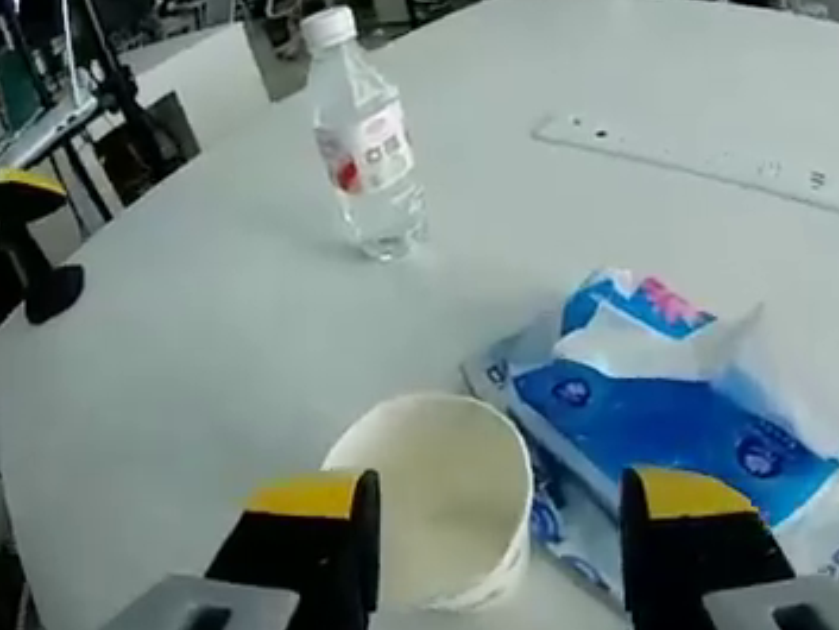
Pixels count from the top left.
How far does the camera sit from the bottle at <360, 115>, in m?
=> 0.301 m or so.
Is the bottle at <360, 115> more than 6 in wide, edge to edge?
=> No.
